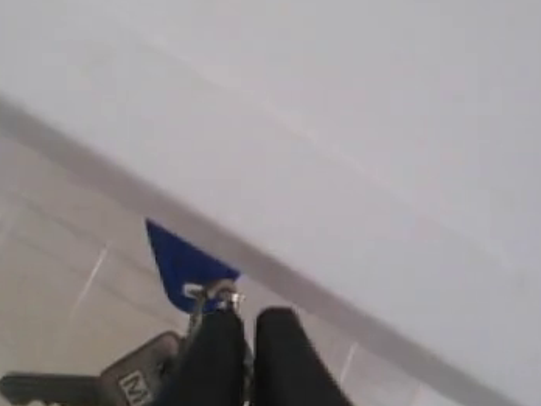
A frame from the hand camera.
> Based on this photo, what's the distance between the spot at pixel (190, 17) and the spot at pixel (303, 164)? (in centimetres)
2.9 centimetres
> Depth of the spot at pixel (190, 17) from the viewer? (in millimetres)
120 millimetres
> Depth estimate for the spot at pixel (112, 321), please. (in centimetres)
33.3 centimetres
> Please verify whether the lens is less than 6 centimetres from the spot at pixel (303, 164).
no
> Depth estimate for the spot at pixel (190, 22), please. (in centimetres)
12.0 centimetres
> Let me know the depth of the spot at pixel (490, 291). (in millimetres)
126 millimetres
